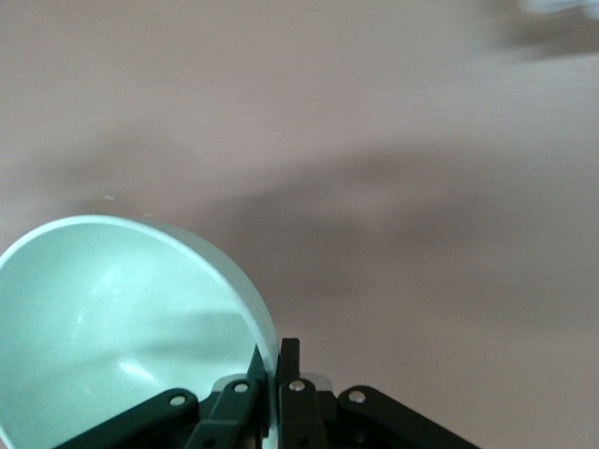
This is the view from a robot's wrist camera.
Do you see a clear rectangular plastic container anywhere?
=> No.
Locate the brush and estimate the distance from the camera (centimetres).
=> This image doesn't seem to have a brush in it.
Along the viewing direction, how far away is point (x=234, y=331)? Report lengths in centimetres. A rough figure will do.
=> It's 19 centimetres away.
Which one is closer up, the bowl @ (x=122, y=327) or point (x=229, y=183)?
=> The bowl @ (x=122, y=327) is closest.
